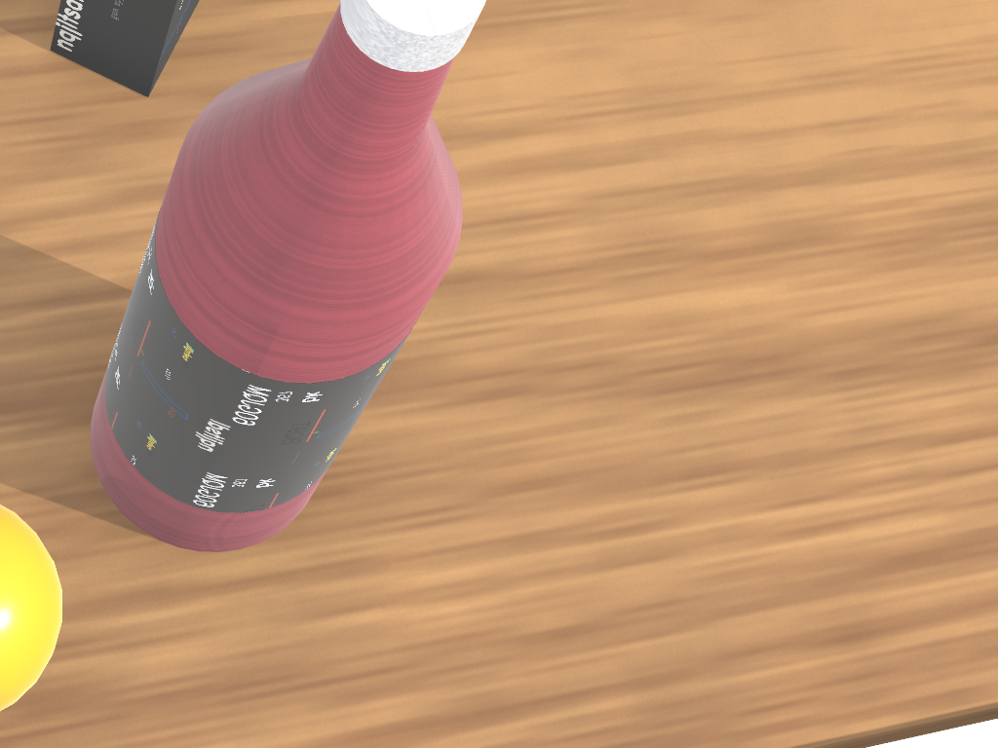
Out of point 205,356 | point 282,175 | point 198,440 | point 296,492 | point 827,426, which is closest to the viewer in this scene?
point 282,175

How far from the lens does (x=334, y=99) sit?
603 millimetres

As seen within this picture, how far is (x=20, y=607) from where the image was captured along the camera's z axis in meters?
0.746

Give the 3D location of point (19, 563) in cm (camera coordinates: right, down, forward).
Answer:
(-13.8, 5.5, 75.0)

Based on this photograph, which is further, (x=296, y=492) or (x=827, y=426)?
(x=827, y=426)

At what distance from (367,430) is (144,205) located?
10.6cm

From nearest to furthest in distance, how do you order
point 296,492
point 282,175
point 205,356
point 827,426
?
point 282,175 → point 205,356 → point 296,492 → point 827,426

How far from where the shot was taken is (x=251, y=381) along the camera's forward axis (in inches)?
27.38

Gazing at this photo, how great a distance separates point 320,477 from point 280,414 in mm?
94

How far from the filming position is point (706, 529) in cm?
87.6

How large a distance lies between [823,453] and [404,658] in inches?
6.65

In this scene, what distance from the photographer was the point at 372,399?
862 mm

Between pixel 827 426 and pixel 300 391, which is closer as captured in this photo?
pixel 300 391

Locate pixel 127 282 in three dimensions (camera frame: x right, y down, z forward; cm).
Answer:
(-12.2, -3.0, 85.4)

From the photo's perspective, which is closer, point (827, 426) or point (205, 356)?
point (205, 356)

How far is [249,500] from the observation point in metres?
0.782

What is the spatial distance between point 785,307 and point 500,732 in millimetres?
190

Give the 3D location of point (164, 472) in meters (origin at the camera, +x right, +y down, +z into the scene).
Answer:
(-0.100, 0.029, 0.776)

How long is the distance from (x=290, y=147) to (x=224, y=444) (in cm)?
13.8

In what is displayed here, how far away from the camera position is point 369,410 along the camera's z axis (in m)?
0.860

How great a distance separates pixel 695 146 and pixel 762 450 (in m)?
0.116

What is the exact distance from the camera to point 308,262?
644mm

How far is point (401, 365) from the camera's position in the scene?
2.851 ft
